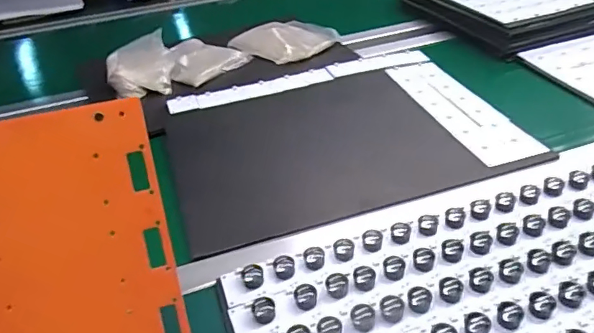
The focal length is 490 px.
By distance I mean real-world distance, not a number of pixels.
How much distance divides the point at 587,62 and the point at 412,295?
24.51 inches

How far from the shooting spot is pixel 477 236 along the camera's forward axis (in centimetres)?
52.1

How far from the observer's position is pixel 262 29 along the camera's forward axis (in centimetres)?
100.3

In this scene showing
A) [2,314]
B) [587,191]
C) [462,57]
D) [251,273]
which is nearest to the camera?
[2,314]

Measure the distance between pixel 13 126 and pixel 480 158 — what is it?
542mm

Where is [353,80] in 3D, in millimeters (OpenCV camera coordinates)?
(97, -148, 847)

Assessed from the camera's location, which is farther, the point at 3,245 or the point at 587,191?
the point at 587,191

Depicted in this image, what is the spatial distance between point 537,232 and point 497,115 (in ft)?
0.82

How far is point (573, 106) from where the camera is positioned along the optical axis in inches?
29.76

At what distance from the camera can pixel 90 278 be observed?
14.55 inches

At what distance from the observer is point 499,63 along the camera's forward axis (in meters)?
0.88

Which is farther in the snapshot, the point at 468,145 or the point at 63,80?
the point at 63,80

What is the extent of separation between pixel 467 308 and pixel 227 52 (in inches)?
26.51

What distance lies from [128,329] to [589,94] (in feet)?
2.45

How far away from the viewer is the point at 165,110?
2.662 ft

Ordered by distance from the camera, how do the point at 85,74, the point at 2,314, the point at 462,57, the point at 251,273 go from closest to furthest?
the point at 2,314 → the point at 251,273 → the point at 462,57 → the point at 85,74

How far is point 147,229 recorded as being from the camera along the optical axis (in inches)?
15.01

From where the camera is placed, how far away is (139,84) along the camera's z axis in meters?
0.84

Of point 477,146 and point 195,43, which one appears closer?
point 477,146

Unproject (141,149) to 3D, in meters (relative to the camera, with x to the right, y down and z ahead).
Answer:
(-0.120, -0.013, 0.381)

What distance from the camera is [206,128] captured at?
771 millimetres

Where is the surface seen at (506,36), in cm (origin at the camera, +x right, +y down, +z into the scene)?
(37.5, -23.3, 88.4)

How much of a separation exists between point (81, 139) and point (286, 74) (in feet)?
1.78
